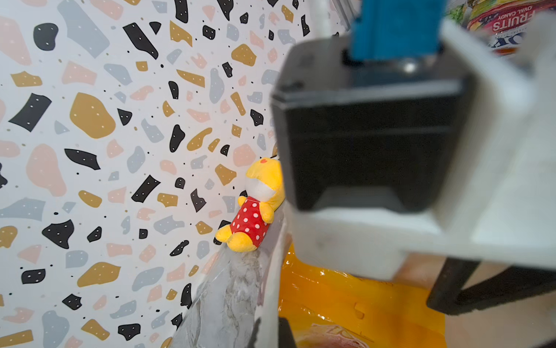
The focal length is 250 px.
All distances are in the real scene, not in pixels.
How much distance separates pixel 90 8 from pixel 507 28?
62.3cm

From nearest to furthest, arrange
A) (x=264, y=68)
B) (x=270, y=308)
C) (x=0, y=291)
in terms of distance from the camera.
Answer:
1. (x=270, y=308)
2. (x=0, y=291)
3. (x=264, y=68)

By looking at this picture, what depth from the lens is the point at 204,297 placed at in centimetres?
49.8

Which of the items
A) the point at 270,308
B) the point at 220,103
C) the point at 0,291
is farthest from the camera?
the point at 220,103

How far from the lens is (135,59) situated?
439 mm

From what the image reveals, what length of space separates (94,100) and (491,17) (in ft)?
2.083

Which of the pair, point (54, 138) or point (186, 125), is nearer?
point (54, 138)

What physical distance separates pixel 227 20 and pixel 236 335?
1.878 ft

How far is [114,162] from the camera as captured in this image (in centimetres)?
42.8

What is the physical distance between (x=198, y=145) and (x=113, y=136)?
0.493ft

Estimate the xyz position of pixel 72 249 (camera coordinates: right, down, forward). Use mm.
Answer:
(-342, 117, 397)

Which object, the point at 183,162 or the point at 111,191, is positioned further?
the point at 183,162

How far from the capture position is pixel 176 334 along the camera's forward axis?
494 mm

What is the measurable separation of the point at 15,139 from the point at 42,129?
0.033 m

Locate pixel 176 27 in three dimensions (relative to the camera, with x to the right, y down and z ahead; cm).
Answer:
(-18.9, -25.1, 47.7)

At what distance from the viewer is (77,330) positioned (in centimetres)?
40.6

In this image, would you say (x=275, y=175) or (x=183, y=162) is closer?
(x=275, y=175)

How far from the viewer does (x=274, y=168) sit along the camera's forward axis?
46.5 centimetres

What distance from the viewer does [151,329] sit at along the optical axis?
0.487 m

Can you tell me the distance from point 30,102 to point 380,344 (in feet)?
1.687

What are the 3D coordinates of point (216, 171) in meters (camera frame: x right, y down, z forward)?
(-0.139, -0.001, 0.553)

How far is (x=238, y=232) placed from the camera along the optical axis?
437 millimetres

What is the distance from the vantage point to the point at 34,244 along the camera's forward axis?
367 mm
